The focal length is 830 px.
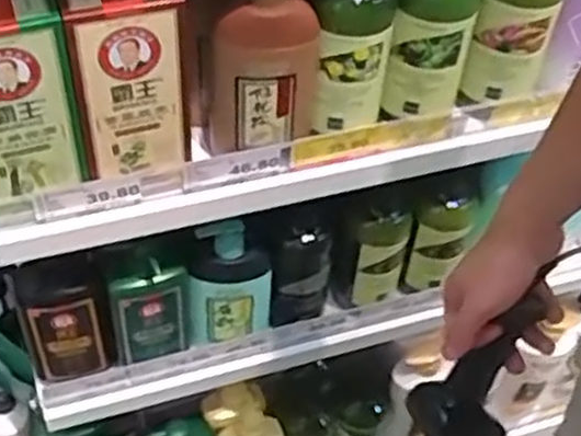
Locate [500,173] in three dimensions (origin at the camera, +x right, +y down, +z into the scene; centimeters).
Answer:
(23.7, -5.0, 94.4)

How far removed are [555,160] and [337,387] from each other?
0.690m

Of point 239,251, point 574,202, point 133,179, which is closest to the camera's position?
point 574,202

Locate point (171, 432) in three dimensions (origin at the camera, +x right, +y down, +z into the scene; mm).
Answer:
(-150, 270, 1040)

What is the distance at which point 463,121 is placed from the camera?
81.3 centimetres

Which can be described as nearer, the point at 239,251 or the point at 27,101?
the point at 27,101

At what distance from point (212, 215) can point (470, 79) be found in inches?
10.99

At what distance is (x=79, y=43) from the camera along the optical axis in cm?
60.3

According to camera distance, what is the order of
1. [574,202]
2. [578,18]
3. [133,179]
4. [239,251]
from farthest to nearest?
[239,251]
[578,18]
[133,179]
[574,202]

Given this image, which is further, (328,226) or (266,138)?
(328,226)

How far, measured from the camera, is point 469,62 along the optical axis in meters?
0.785

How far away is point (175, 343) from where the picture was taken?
0.930 metres

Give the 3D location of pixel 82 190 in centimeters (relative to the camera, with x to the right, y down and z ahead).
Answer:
(-17.9, -2.4, 70.4)

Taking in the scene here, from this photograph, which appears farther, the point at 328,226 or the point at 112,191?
the point at 328,226

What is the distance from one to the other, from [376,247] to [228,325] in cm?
19.2

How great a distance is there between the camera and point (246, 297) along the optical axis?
91.2cm

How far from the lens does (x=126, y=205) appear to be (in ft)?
2.391

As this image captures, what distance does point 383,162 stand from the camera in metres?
0.796

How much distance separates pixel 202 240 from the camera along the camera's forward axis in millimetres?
856

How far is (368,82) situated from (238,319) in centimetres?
33.7

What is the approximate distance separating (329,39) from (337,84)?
0.048 meters

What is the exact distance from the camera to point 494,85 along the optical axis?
0.802 meters

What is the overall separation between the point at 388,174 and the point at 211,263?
21.2 centimetres
